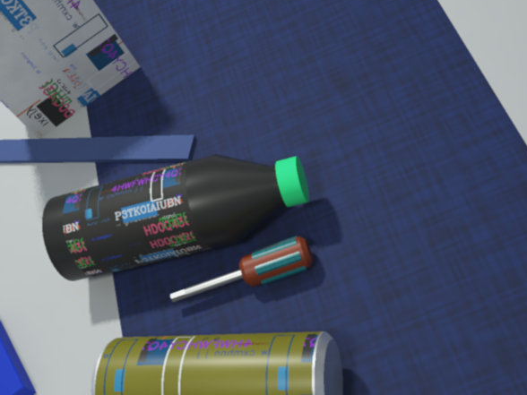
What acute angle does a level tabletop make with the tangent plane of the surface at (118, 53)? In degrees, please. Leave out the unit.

90

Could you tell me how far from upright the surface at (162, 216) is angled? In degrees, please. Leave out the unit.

54

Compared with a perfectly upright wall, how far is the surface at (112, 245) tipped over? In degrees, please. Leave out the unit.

33

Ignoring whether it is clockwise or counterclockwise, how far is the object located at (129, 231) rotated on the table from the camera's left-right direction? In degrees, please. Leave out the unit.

5

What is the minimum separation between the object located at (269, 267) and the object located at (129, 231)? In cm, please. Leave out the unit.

1.0

